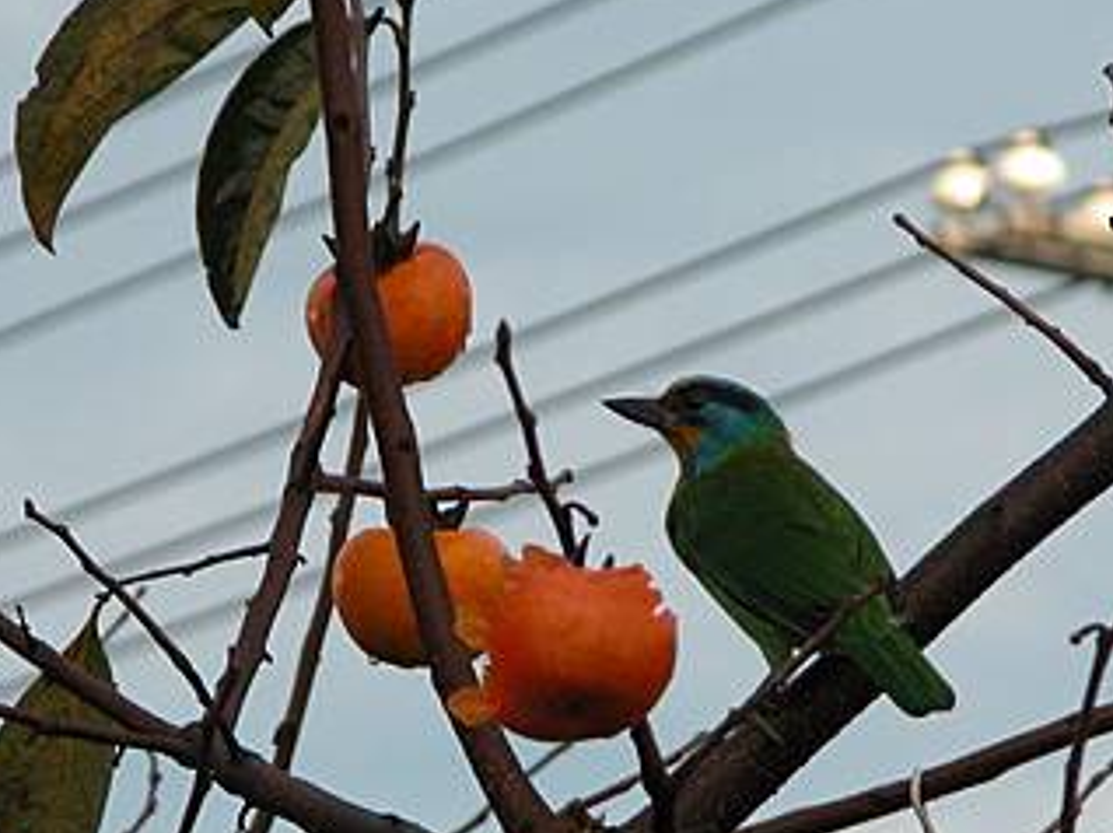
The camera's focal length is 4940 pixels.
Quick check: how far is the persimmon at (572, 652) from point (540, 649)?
0.01m.
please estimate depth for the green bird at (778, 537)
1.88m.
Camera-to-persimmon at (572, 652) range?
1.44m.
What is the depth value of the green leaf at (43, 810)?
1.64m.
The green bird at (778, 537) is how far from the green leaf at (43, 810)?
0.37m.
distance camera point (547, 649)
1.44m.
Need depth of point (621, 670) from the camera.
1.44m.
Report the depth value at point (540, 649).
1.44m.
